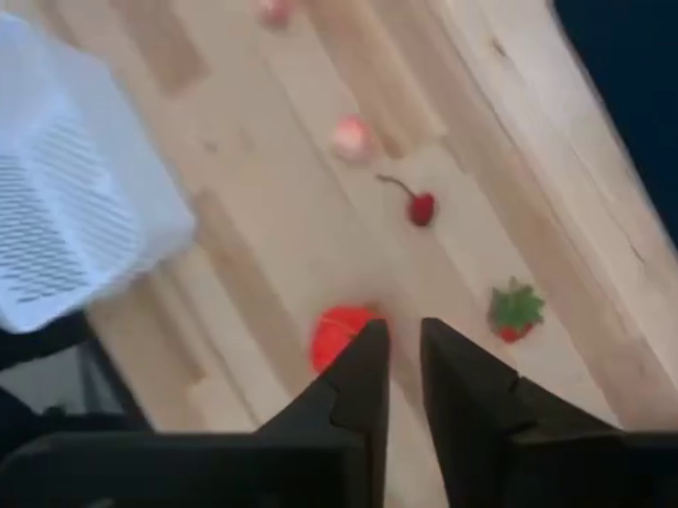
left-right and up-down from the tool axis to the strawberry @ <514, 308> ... right: 10.1 centimetres; down: 9.6 centimetres
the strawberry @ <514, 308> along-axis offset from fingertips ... 20.0 centimetres
